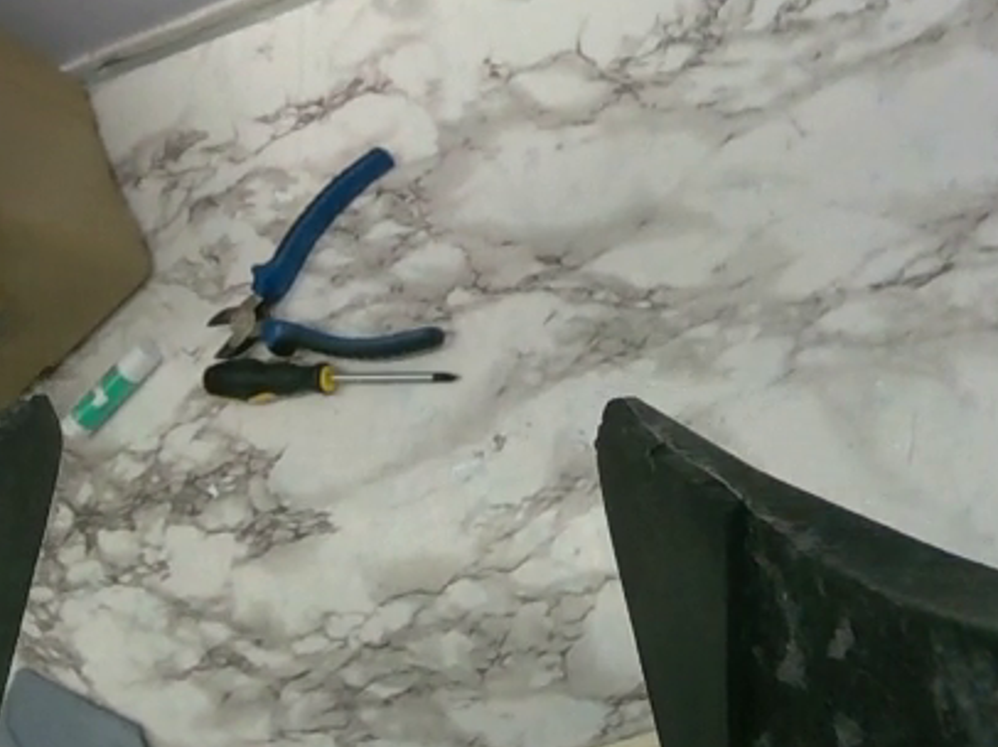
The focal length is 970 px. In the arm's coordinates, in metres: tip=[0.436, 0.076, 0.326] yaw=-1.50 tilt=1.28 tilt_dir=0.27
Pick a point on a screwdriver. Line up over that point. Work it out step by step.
Screwdriver: pixel (247, 379)
Where the gripper would land: (777, 556)
Gap right in the picture ≈ -0.261 m
Gap up in the picture ≈ 0.109 m
Picture right, in the arm's axes = (cos(yaw), sin(yaw)) = (cos(-1.50), sin(-1.50)) = (0.071, -0.997)
Picture up, in the arm's axes = (-sin(yaw), cos(yaw)) = (0.997, 0.071)
Move = gap right × picture right + gap up × picture up = -0.261 × (0.071, -0.997) + 0.109 × (0.997, 0.071) = (0.090, 0.268) m
Target = tip + move = (0.436, 0.076) + (0.090, 0.268) = (0.526, 0.344) m
Length of the move = √(0.090² + 0.268²) = 0.283 m
Lined up to begin with (within 0.02 m)? 0.283 ≥ 0.02, so no
